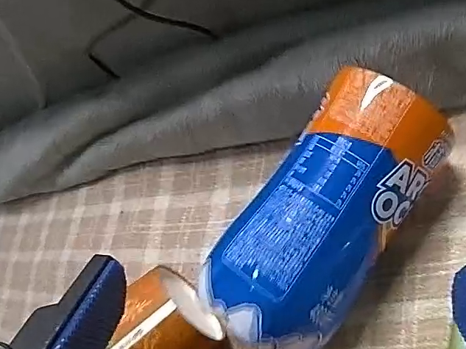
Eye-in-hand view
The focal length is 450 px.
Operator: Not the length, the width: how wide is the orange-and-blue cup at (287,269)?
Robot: 0.054 m
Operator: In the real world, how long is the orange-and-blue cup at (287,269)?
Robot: 0.120 m
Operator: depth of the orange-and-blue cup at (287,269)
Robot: 0.163 m
